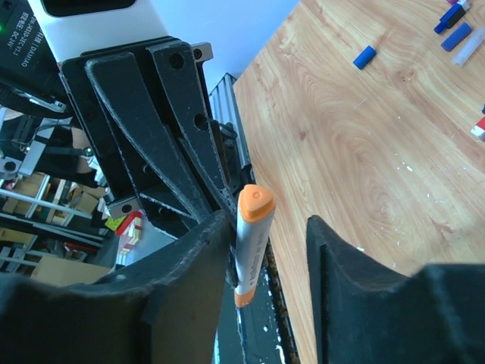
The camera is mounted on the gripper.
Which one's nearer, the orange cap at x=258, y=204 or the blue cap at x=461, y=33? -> The nearer one is the orange cap.
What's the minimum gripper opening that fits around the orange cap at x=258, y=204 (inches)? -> Something like 0.5in.
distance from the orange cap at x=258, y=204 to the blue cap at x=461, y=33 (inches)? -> About 13.9in apart.
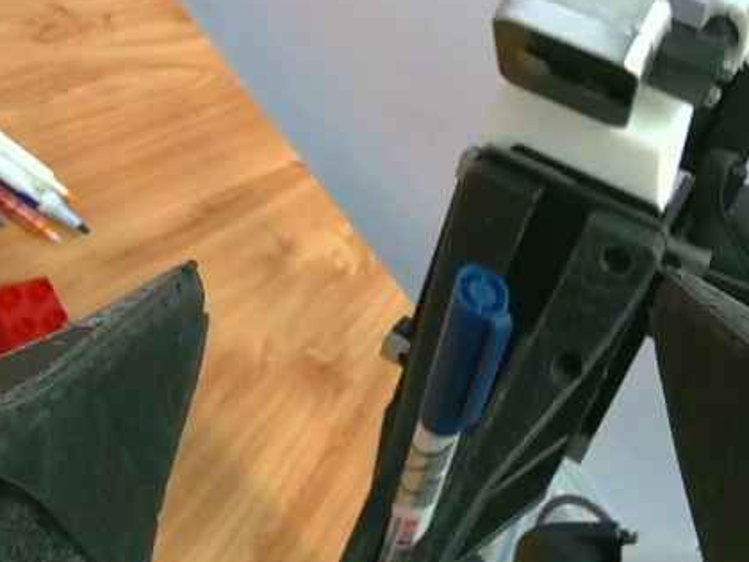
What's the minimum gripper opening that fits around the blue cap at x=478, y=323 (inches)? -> Something like 0.5in.
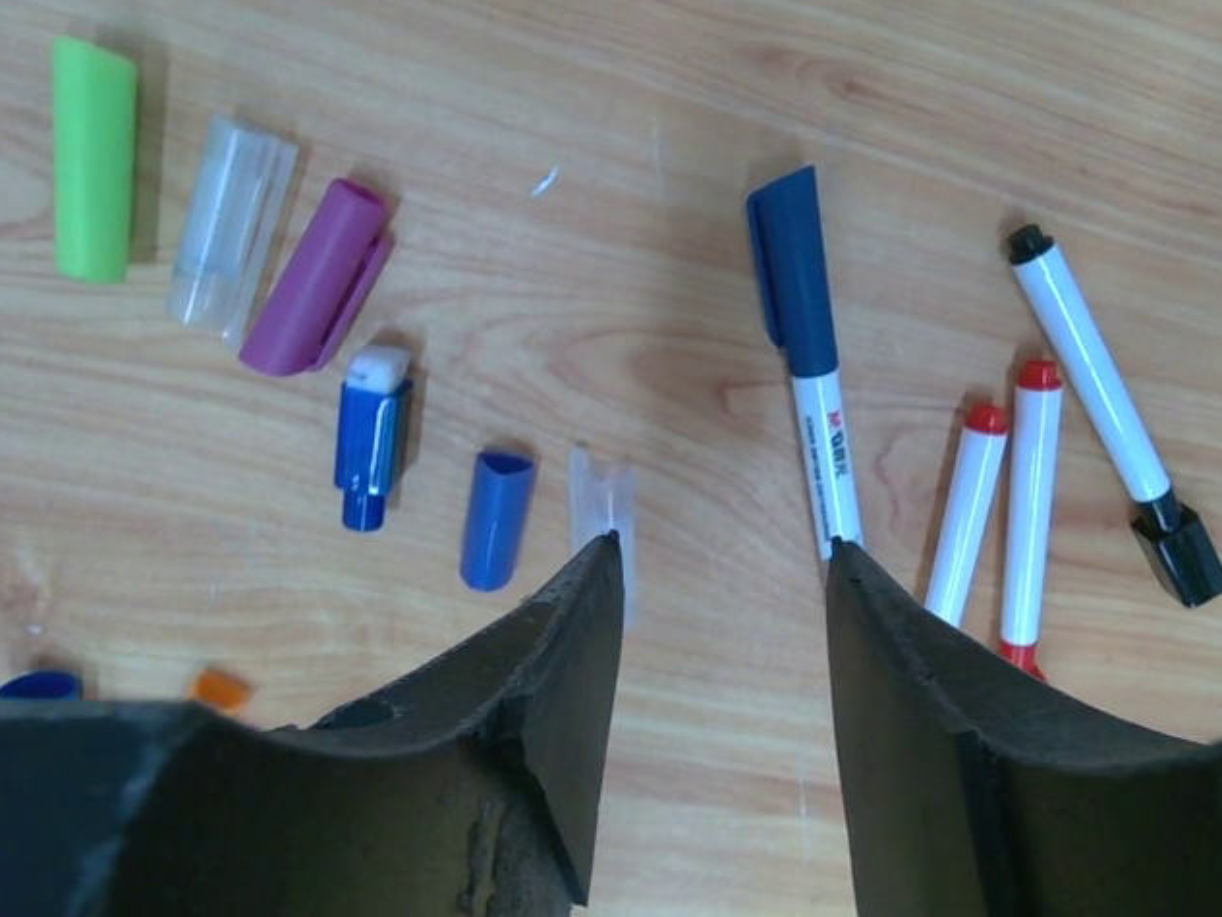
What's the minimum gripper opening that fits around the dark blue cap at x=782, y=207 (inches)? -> Something like 0.5in.
